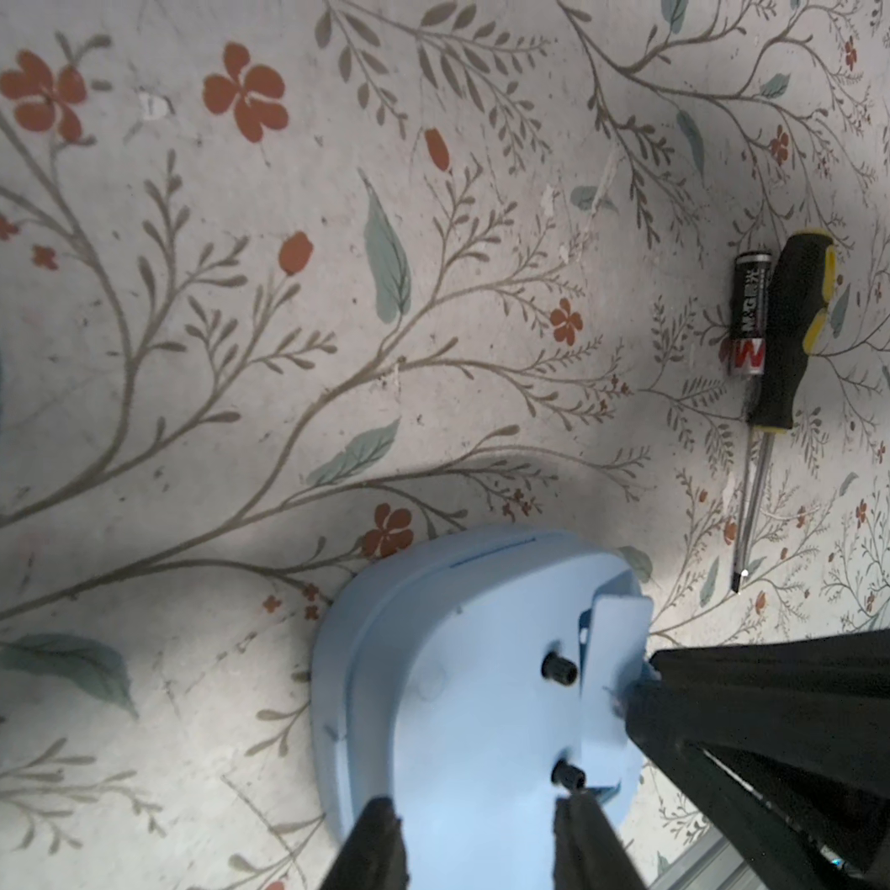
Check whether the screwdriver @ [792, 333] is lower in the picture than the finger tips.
No.
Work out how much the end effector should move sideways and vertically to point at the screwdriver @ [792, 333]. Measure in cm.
Move 13.7 cm right and 4.0 cm up.
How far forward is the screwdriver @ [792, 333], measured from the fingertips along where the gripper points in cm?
18.4 cm ahead.
